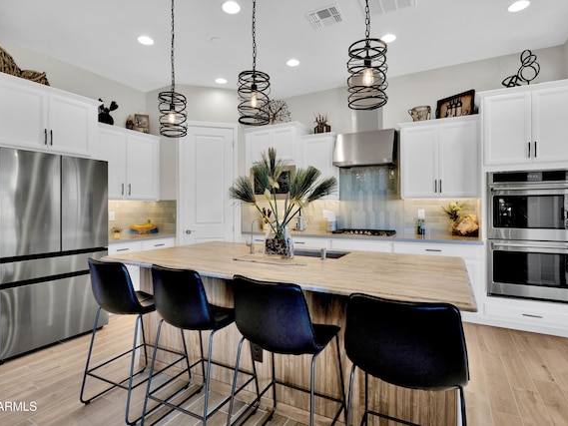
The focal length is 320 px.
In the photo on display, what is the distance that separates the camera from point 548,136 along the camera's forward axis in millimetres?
3186

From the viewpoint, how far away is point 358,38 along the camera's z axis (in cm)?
341

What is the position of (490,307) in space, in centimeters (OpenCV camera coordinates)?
(223, 102, 346)

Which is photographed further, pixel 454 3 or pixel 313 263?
pixel 454 3

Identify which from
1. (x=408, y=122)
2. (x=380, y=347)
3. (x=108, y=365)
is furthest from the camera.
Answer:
(x=408, y=122)

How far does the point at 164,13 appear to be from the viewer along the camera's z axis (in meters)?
2.97

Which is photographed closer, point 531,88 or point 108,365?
point 108,365

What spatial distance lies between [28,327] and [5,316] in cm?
21

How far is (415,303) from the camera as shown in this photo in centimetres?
115

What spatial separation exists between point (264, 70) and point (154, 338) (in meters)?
3.39

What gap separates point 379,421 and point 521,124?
322 cm

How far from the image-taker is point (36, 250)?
2.89 m

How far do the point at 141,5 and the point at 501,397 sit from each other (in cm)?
422

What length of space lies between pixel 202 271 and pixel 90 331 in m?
2.28

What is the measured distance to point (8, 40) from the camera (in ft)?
11.2

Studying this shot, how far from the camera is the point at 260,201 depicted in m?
5.23

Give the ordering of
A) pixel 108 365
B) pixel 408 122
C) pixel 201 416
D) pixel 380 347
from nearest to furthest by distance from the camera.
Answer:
pixel 380 347 → pixel 201 416 → pixel 108 365 → pixel 408 122

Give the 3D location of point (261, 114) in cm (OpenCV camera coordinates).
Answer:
(-19, -80, 260)

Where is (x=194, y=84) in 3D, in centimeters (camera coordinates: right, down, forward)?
(-132, -190, 472)

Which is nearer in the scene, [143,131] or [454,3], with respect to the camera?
[454,3]

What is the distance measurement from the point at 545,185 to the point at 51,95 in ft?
16.4

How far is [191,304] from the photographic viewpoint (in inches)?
67.5

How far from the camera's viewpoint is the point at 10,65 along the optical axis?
117 inches
